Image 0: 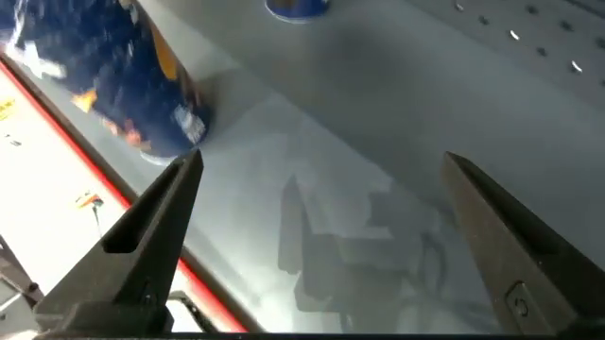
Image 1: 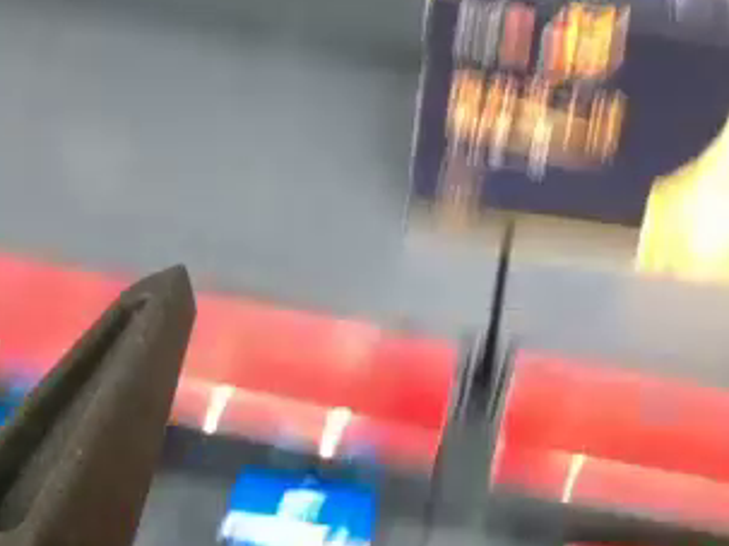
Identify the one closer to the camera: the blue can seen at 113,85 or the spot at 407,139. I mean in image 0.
The blue can seen at 113,85.
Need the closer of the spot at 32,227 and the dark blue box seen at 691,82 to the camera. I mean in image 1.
The dark blue box seen at 691,82.
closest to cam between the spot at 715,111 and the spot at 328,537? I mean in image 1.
The spot at 715,111.
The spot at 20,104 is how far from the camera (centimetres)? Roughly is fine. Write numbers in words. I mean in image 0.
Twenty-nine centimetres.
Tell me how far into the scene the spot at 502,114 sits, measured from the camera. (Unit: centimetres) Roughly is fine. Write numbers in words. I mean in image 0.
Twenty-six centimetres.
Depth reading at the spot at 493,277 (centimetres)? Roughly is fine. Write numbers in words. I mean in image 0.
Nine centimetres.
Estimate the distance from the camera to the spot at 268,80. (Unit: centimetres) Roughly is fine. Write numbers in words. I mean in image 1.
Thirty-six centimetres.
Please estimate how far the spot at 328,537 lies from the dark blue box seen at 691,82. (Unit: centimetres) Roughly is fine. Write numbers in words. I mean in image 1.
Thirty-eight centimetres.
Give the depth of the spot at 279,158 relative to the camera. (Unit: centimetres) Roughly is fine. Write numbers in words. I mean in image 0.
Twenty-six centimetres.
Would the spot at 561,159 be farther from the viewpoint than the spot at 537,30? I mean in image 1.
Yes.
